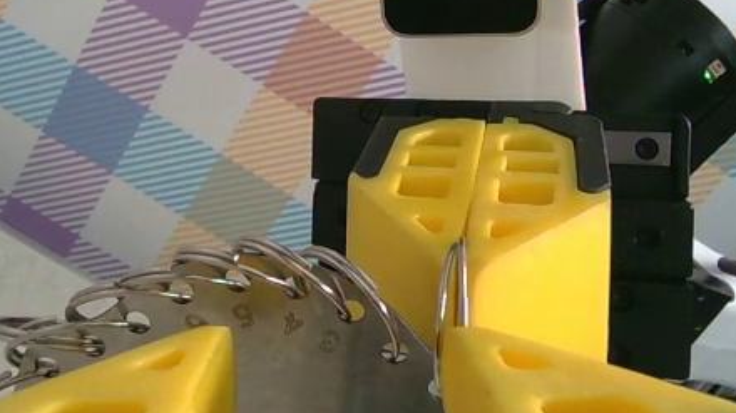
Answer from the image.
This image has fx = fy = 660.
> To line the hand up with the grey numbered plate located at column 322, row 393, how far left or right, and how far up or down? I need it in inches.
0.1in left and 0.6in down
> From the tips of the fingers, how far forward along the approach axis is the grey numbered plate located at column 322, row 393? I need it in inches.
0.3in
